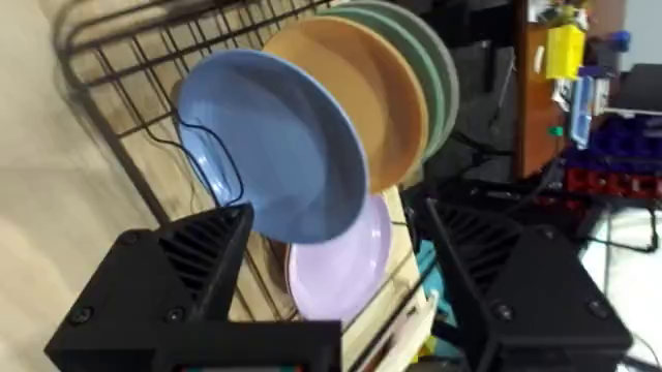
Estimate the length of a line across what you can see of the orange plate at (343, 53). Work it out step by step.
True size ≈ 15.3 cm
Opposite edges: (308, 20), (418, 165)
Size in the image = √((418 − 308)² + (165 − 20)²) = 182 px
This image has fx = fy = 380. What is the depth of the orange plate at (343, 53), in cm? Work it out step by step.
Distance from the camera = focal length × true size / size in the image = 380 × 15.3 / 182 = 31.9 cm
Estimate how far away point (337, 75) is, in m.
0.343
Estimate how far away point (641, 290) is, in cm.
181.9
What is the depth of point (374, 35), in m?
0.288
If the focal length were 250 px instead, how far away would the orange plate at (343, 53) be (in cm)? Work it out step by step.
Distance from the camera = focal length × true size / size in the image = 250 × 15.3 / 182 = 21.0 cm
